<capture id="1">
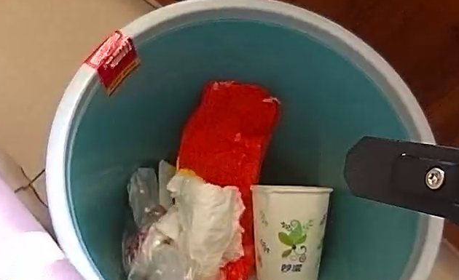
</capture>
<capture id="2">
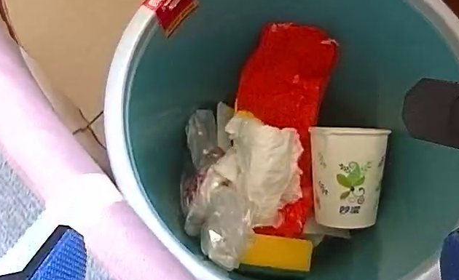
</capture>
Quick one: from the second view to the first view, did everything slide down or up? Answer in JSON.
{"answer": "down"}

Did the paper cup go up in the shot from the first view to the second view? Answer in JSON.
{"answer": "yes"}

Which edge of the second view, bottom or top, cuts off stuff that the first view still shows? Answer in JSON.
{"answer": "top"}

